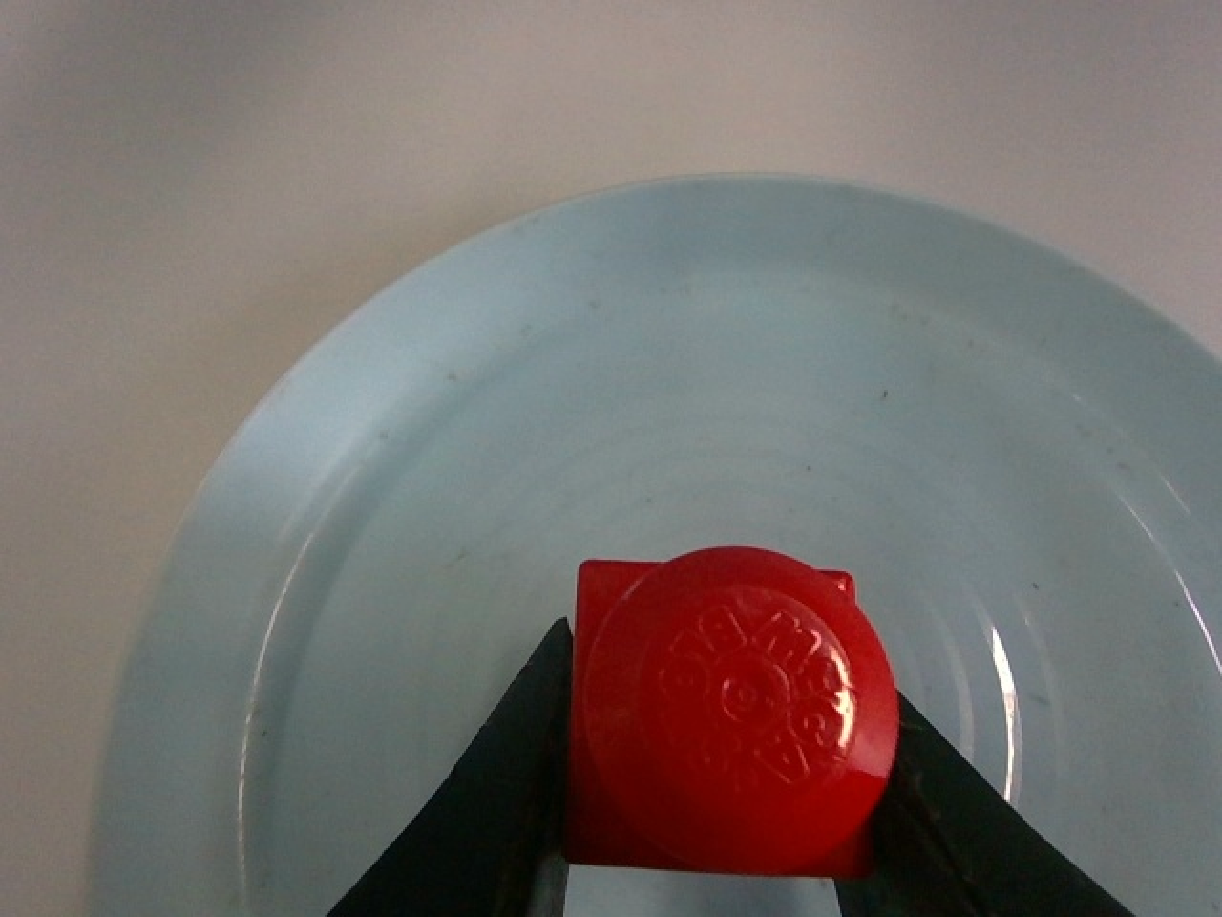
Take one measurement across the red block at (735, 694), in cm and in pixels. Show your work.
Actual span ≈ 3.0 cm
Edge pixels: (726, 874), (743, 548)
Apparent span = √((743 − 726)² + (874 − 548)²) = 326 px
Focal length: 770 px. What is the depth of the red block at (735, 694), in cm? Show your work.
Depth = focal length × actual span / apparent span = 770 × 3.0 / 326 = 7.1 cm
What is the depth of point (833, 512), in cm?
13.8
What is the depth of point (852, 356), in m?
0.148
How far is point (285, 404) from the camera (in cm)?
13.4
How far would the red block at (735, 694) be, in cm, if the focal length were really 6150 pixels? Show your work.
Depth = focal length × actual span / apparent span = 6150 × 3.0 / 326 = 56.6 cm
